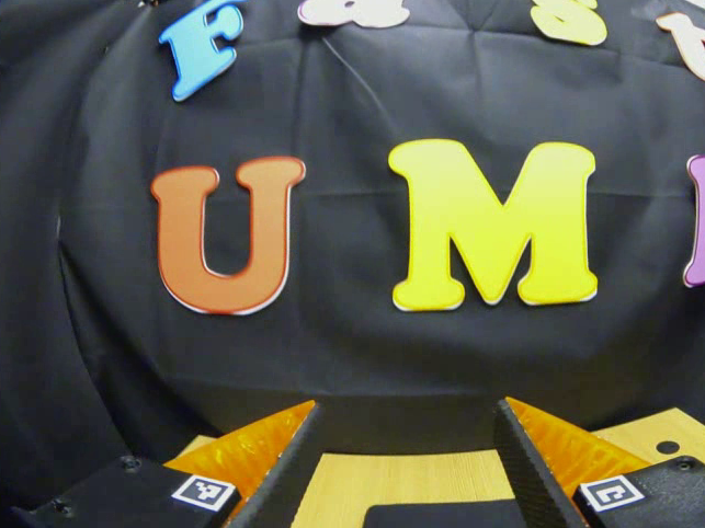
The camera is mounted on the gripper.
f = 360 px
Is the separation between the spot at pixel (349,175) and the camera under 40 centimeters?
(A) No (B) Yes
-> (A) No
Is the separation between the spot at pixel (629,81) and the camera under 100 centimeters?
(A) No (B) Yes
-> (B) Yes
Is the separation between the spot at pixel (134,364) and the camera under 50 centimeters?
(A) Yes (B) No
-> (B) No
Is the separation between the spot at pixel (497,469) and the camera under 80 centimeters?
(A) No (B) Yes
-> (B) Yes
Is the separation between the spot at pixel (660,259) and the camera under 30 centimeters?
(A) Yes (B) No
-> (B) No
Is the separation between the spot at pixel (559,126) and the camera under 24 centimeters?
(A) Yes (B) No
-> (B) No
